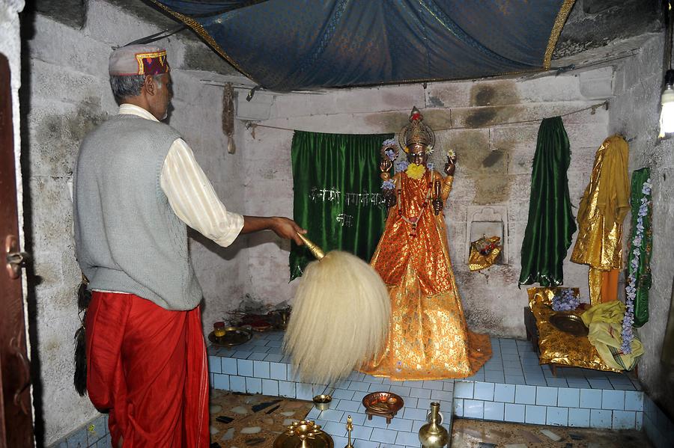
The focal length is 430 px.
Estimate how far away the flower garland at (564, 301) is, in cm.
483.2
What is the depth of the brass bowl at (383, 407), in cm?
367.0
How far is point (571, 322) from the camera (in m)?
4.480
